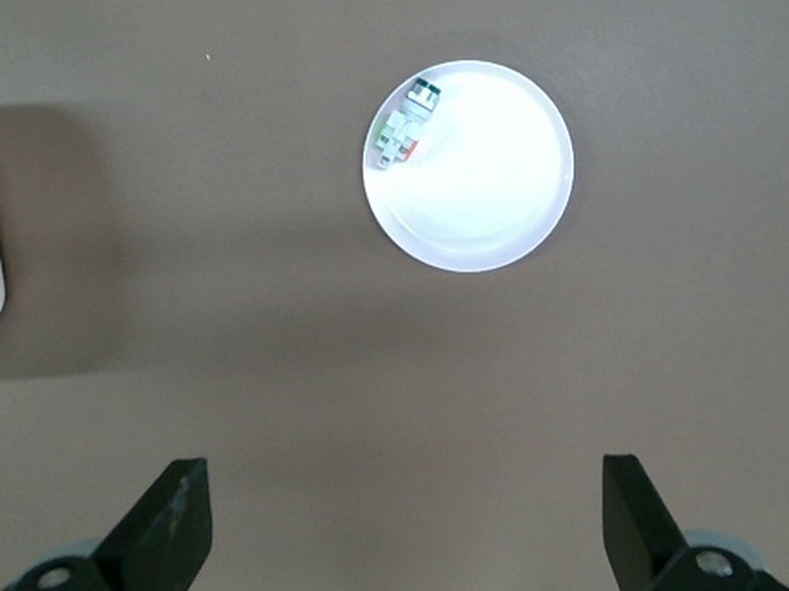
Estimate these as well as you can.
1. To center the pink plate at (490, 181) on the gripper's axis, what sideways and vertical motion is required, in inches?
right by 2.0 and up by 1.9
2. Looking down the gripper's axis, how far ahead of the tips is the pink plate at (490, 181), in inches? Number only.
17.5
